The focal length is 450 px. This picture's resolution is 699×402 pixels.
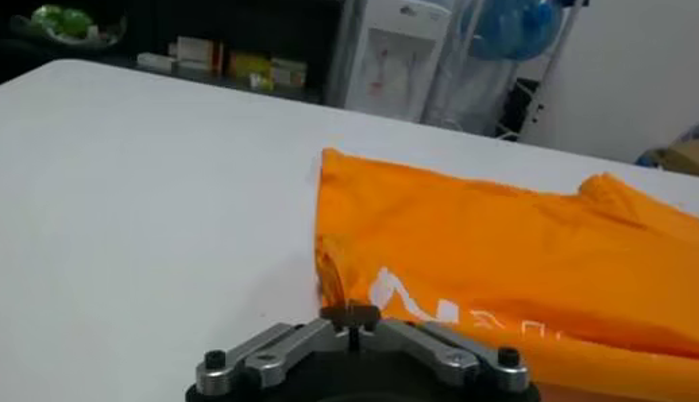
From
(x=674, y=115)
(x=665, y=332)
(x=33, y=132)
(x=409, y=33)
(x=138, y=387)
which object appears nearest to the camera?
(x=138, y=387)

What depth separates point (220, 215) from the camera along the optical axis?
354 millimetres

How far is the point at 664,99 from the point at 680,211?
6.338ft

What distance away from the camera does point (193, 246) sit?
314mm

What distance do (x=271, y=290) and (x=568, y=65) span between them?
2.119 metres

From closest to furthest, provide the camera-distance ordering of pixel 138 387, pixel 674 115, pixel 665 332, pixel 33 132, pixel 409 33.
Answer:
pixel 138 387, pixel 665 332, pixel 33 132, pixel 409 33, pixel 674 115

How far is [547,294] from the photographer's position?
343 mm

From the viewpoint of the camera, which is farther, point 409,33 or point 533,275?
point 409,33

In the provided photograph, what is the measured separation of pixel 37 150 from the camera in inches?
14.64

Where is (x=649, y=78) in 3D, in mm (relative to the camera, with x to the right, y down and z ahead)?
(1366, -556, 2085)

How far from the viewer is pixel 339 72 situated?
68.59 inches

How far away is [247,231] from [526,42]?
1.466 meters

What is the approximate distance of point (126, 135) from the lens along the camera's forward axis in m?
0.429

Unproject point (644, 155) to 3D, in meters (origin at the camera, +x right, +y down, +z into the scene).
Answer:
(1.341, -0.206, 2.082)

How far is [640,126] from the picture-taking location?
2.195 m

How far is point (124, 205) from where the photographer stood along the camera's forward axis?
33.5 centimetres

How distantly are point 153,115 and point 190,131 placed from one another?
0.173 feet

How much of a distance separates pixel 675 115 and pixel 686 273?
2.204 m

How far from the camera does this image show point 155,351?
0.234 meters

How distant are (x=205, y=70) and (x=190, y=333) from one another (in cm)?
170.1

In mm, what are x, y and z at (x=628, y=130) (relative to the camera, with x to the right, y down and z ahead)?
(1342, -342, 2203)

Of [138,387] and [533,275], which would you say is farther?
[533,275]
